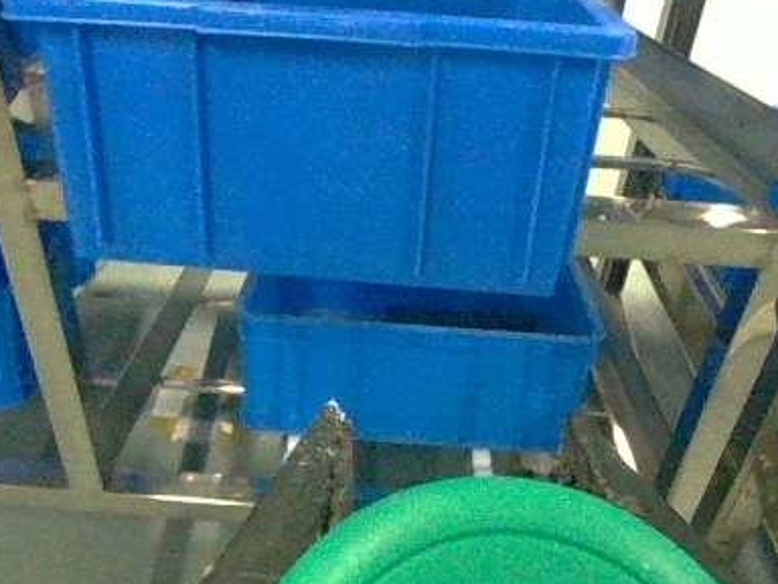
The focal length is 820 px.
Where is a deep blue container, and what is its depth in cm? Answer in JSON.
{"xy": [276, 100], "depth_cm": 46.3}
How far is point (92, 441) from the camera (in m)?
0.873
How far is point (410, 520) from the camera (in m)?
0.067
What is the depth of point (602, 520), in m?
0.076
